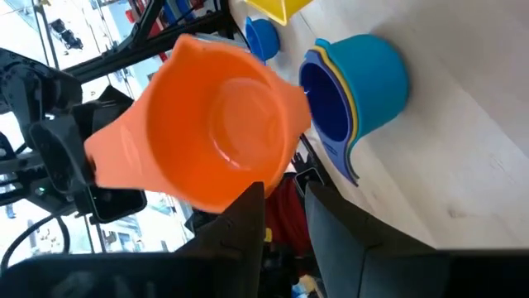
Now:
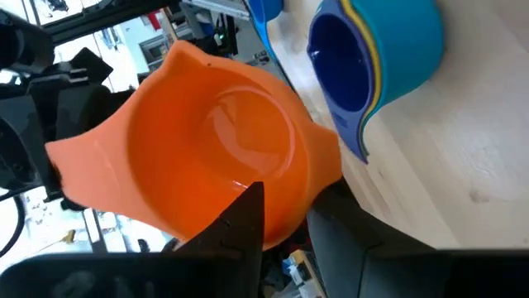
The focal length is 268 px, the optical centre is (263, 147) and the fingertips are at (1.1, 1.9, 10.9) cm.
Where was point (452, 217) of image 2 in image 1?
[438, 232]
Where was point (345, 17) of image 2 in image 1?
[325, 67]
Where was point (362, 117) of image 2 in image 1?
[346, 146]
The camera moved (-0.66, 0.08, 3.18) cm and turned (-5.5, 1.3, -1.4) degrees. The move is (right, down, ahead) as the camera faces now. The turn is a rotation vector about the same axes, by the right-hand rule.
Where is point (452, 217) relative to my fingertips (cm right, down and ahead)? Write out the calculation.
Same point in image 1: (438, 232)
Lens distortion: small
With the camera's turn undone = (438, 232) rotated by (5.5, -1.3, 1.4) degrees = (423, 207)
Parallax in x = 423 − 452 = -29 px
Pixels from centre = 423 − 263 = 160 px
Depth = (focal length × move right − pixels from centre × move ahead) / parallax = (268 × (-0.66) − 160 × 3.18) / (-29) = (-176.88 − 508.8) / (-29) = -685.68 / (-29) = 23.6 cm
Right of the camera ≈ 16.8 cm
Down from the camera ≈ 6.2 cm
Offset = (right, down, depth) − fingertips = (16.8, 6.2, 23.6) − (1.1, 1.9, 10.9) = (15.7, 4.3, 12.7) cm
Between the fingers? no
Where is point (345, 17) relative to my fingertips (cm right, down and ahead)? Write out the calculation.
Same point in image 1: (325, 67)
Lens distortion: small
With the camera's turn undone = (325, 67) rotated by (5.5, -1.3, 1.4) degrees = (323, 40)
Parallax in y = 40 − 17 = 23 px
Pixels from centre = 40 − 147 = -107 px
Depth = (focal length × move down − pixels from centre × move ahead) / parallax = (268 × 0.08 − (-107) × 3.18) / 23 = (21.44 − (-340.26)) / 23 = 361.7 / 23 = 15.7 cm
Right of the camera = (x − centre x) × depth / focal length = (345 − 263) × 15.7 / 268 = 4.8 cm
Down from the camera = (y − centre y) × depth / focal length = (17 − 147) × 15.7 / 268 = -7.6 cm
Offset = (right, down, depth) − fingertips = (4.8, -7.6, 15.7) − (1.1, 1.9, 10.9) = (3.7, -9.5, 4.8) cm
Between the fingers? no
